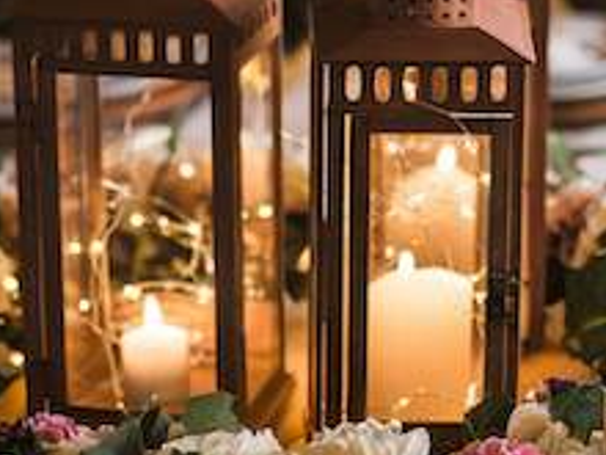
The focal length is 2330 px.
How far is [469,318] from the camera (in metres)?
1.48

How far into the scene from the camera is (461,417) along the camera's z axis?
1.49 m

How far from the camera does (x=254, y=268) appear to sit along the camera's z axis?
1666 millimetres

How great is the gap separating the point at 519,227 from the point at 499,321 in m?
0.06

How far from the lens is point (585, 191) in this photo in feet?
5.89

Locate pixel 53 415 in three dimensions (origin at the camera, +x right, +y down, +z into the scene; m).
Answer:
(-0.16, 0.12, 1.46)

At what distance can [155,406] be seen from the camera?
1432mm

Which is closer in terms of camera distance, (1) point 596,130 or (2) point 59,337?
(2) point 59,337

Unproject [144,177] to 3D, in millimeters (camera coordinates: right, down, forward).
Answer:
(-124, -39, 1833)

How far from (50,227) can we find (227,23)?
191 millimetres

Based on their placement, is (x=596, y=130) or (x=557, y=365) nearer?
(x=557, y=365)

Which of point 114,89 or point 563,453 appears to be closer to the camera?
point 563,453

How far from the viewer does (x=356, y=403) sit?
4.84ft

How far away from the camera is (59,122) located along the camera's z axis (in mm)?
1494

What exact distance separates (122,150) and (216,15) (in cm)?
23

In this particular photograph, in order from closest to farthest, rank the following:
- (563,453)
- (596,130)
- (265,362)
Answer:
(563,453) < (265,362) < (596,130)

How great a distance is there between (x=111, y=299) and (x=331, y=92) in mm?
265

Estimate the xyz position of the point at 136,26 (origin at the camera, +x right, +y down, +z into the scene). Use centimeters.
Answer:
(-10, -12, 142)

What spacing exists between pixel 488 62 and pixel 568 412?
0.22 meters

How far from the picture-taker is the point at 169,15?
4.66 ft

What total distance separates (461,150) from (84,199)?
0.26m

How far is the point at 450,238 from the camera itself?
1491 millimetres

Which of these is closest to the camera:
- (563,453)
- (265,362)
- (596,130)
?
(563,453)
